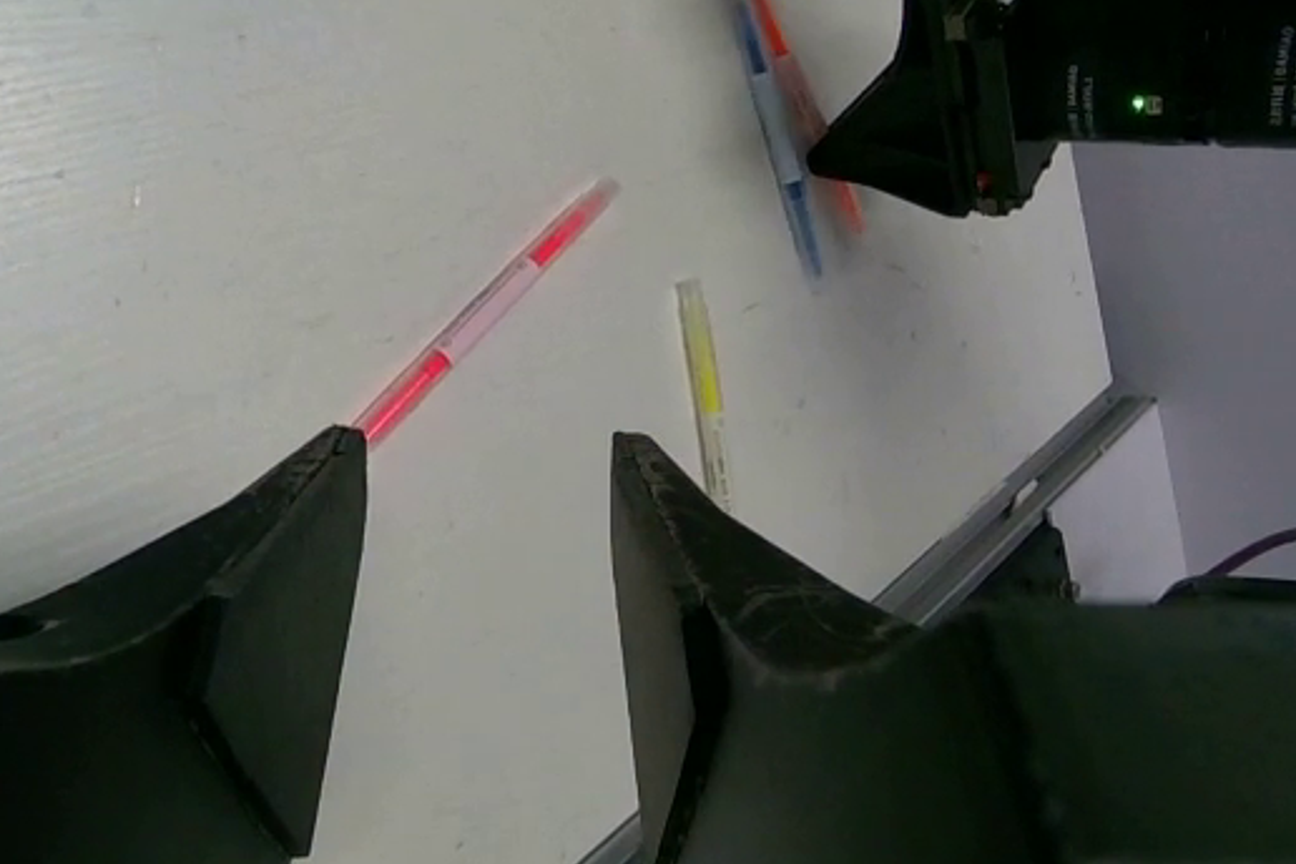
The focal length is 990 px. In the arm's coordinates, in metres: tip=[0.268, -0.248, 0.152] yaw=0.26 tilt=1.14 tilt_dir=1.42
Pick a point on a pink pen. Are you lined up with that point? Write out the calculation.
Pink pen: at (483, 312)
Where the gripper would land if lowered straight down: (150, 445)
Error right in the image ≈ 0.106 m
Error up in the image ≈ 0.043 m
Image right, in the arm's axes = (cos(yaw), sin(yaw)) = (cos(0.26), sin(0.26)) = (0.966, 0.257)
Image up, in the arm's axes = (-sin(yaw), cos(yaw)) = (-0.257, 0.966)
Move = error right · image right + error up · image up = 0.106 · (0.966, 0.257) + 0.043 · (-0.257, 0.966) = (0.091, 0.069) m
Goal = tip + move = (0.268, -0.248) + (0.091, 0.069) = (0.359, -0.179) m
Distance to move = √(0.091² + 0.069²) = 0.114 m
Lined up (within 0.02 m)? 0.114 ≥ 0.02, so no
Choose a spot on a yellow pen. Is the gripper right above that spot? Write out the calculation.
Yellow pen: at (702, 388)
Where the gripper would land if lowered straight down: (150, 445)
Error right in the image ≈ 0.212 m
Error up in the image ≈ 0.022 m
Image right, in the arm's axes = (cos(yaw), sin(yaw)) = (cos(0.26), sin(0.26)) = (0.966, 0.257)
Image up, in the arm's axes = (-sin(yaw), cos(yaw)) = (-0.257, 0.966)
Move = error right · image right + error up · image up = 0.212 · (0.966, 0.257) + 0.022 · (-0.257, 0.966) = (0.199, 0.076) m
Goal = tip + move = (0.268, -0.248) + (0.199, 0.076) = (0.467, -0.172) m
Distance to move = √(0.199² + 0.076²) = 0.213 m
Lined up (within 0.02 m)? 0.213 ≥ 0.02, so no
